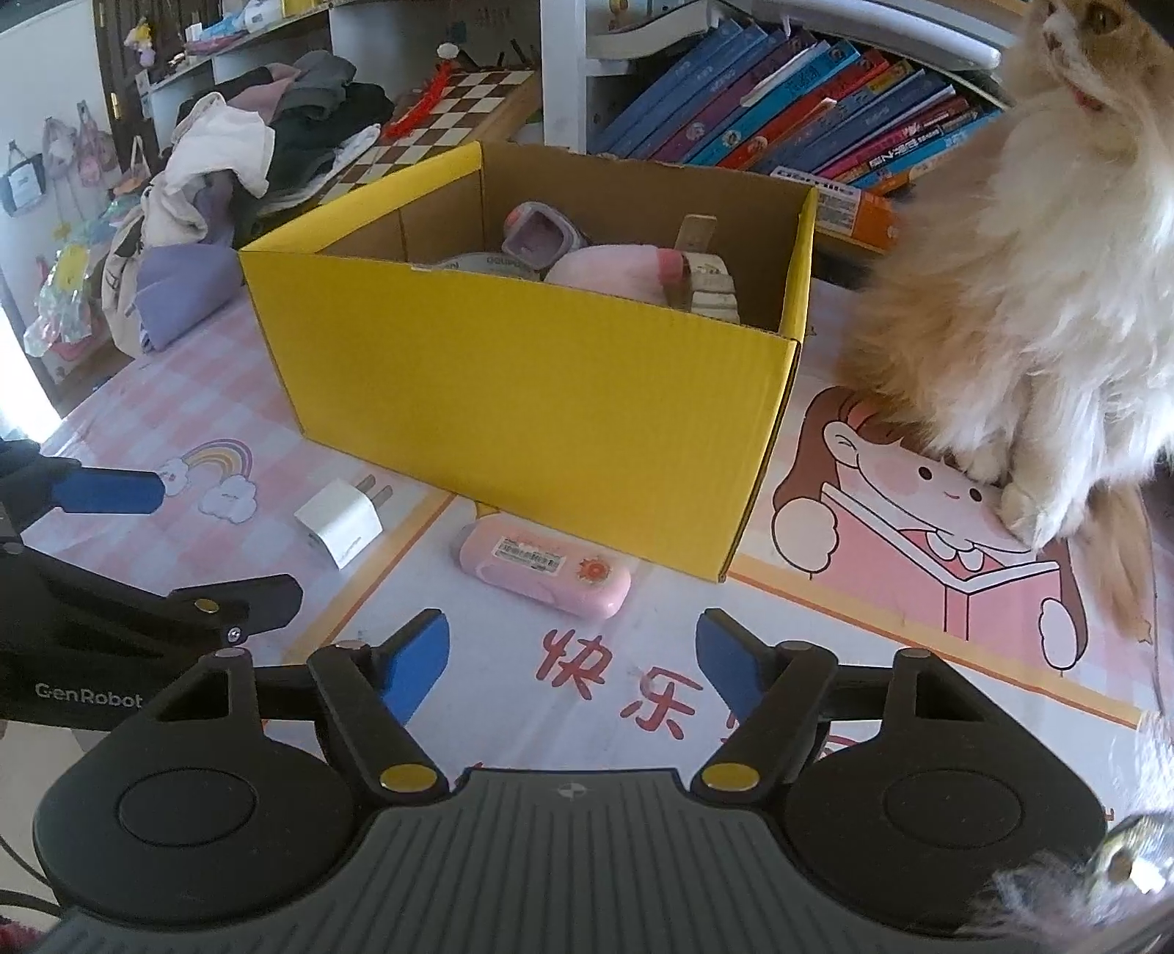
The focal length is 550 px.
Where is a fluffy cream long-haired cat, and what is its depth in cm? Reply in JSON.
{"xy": [1017, 323], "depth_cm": 18.4}
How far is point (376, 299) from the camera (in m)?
0.188
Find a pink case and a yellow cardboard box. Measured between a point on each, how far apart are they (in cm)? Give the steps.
Pink case: pixel (577, 577), depth ≈ 20.4 cm
Yellow cardboard box: pixel (613, 422), depth ≈ 18.4 cm
Gap across the image ≈ 5.7 cm
Depth gap = 20.4 − 18.4 = 2.0 cm
Total distance = √(gap across the image² + depth gap²) = √(5.7² + 2.0²) = 6.0 cm
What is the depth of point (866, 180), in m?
0.416
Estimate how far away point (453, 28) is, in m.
0.668
